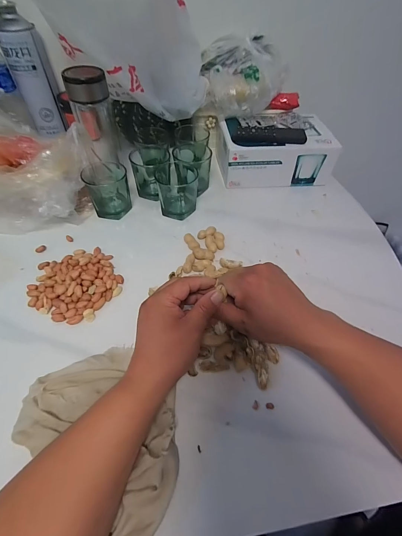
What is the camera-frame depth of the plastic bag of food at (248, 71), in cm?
57.0
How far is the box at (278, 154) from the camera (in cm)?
57.7
